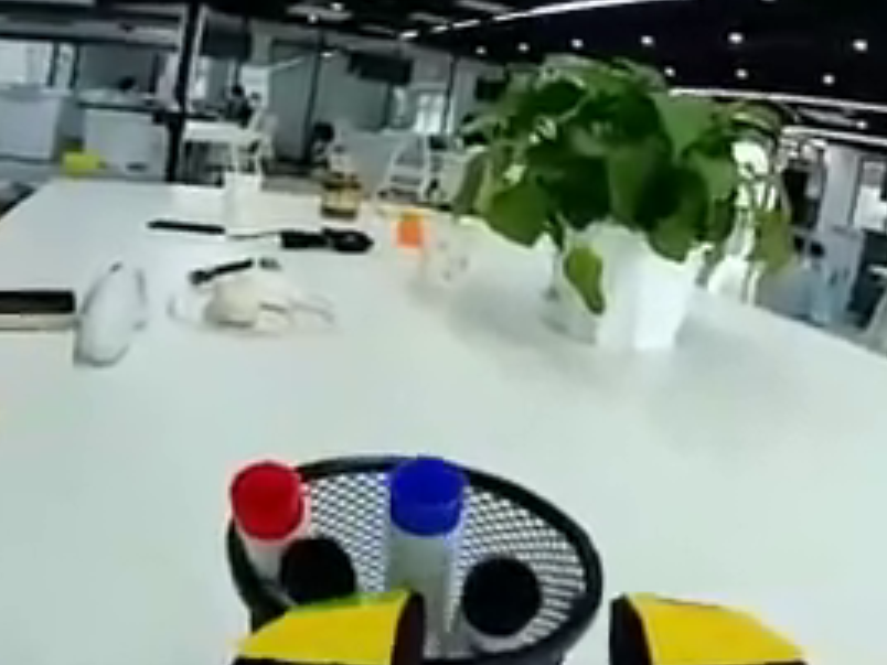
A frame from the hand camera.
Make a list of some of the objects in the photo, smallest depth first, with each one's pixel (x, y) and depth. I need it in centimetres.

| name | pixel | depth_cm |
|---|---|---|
| red capped marker | [269, 501] | 12.4 |
| white computer mouse | [114, 312] | 47.6 |
| green potted plant | [637, 186] | 61.8 |

